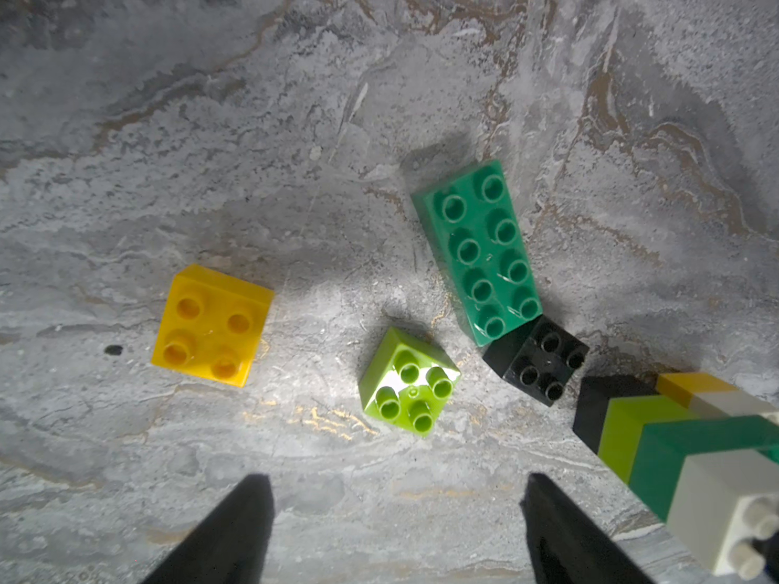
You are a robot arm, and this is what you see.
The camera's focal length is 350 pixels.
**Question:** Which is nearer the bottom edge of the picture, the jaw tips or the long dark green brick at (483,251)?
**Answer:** the jaw tips

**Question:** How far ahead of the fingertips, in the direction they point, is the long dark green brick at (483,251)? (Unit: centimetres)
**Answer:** 6.9

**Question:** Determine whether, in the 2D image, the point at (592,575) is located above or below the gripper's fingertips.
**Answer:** below

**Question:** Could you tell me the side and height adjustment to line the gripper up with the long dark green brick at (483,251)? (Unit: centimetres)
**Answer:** right by 3.3 / up by 4.1

